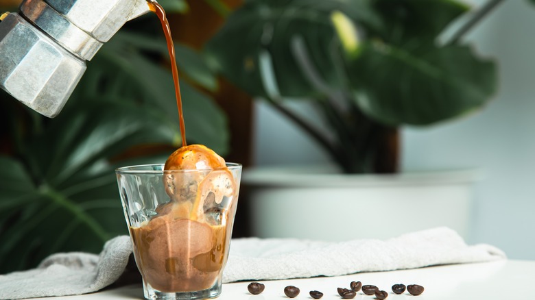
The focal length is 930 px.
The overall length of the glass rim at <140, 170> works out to 78 mm.
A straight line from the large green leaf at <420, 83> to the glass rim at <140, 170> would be 671 mm long.
